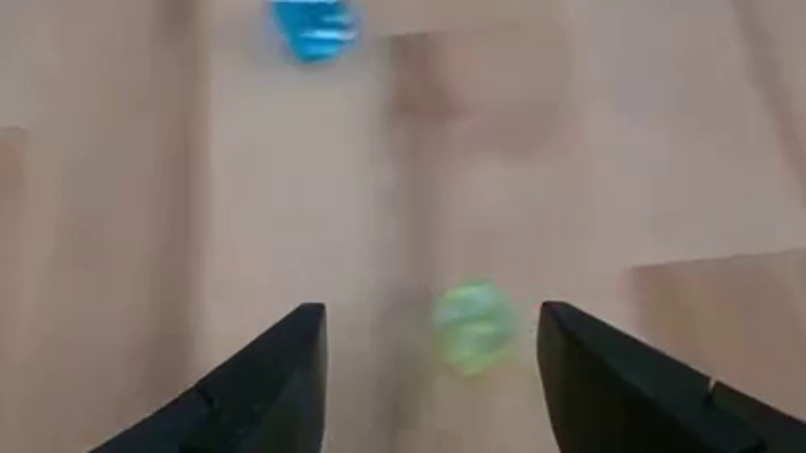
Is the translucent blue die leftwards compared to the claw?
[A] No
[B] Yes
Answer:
B
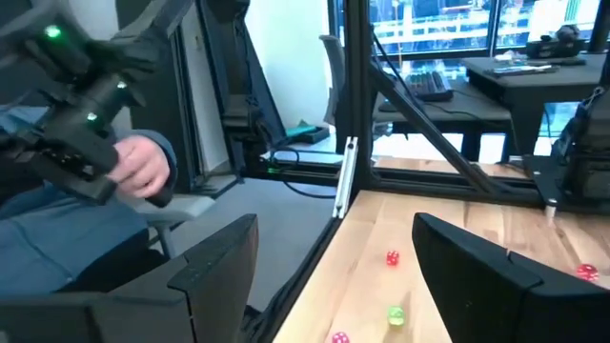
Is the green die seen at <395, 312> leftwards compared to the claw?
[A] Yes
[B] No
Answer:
B
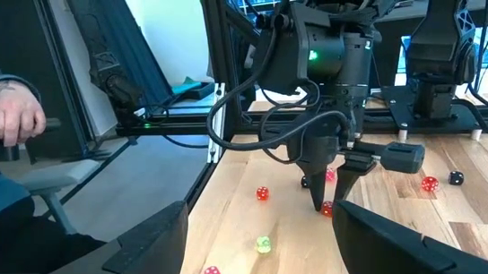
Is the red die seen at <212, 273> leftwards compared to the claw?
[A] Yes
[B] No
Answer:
A
